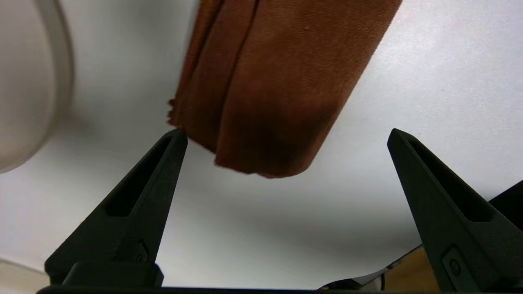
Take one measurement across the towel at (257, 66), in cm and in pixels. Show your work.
True span ≈ 10.4 cm
Edges: (189, 45), (349, 95)
Apparent span = √((349 − 189)² + (95 − 45)²) = 168 px
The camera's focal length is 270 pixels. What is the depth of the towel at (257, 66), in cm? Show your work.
Depth = focal length × true span ÷ apparent span = 270 × 10.4 ÷ 168 = 16.7 cm
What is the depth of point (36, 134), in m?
0.203
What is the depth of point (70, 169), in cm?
22.8
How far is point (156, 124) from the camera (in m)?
0.205
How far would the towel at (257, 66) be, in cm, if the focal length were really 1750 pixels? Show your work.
Depth = focal length × true span ÷ apparent span = 1750 × 10.4 ÷ 168 = 108.3 cm
